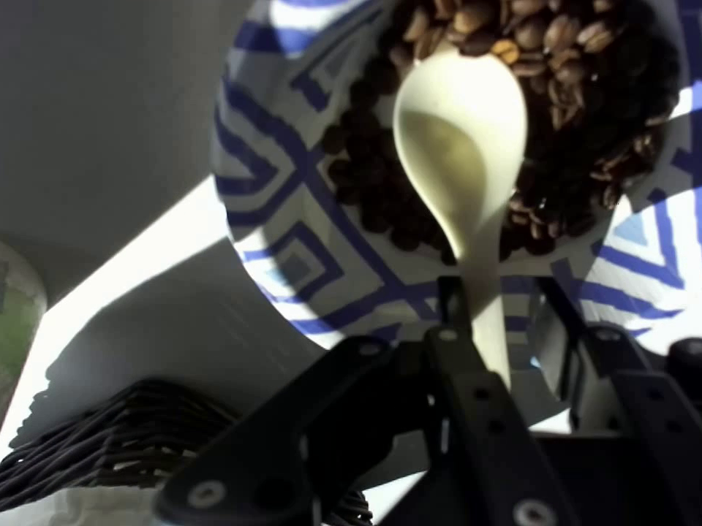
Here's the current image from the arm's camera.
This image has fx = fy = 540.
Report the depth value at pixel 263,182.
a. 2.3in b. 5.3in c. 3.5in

b

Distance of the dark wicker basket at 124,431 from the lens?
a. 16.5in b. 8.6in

b

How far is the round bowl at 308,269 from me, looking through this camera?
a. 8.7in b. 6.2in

b

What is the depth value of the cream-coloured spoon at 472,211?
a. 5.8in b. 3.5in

a

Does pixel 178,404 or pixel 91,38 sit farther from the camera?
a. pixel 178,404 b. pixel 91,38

a

